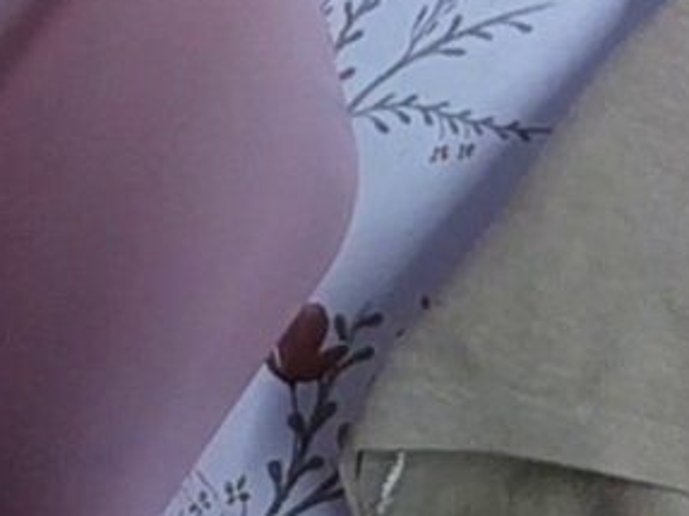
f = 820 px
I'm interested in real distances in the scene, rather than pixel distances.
point (94, 42) distance from point (154, 286) = 3.1 cm.
shallower of point (154, 286) and point (94, 42) = Point (94, 42).
distance from camera to point (75, 450) = 7.4 cm.
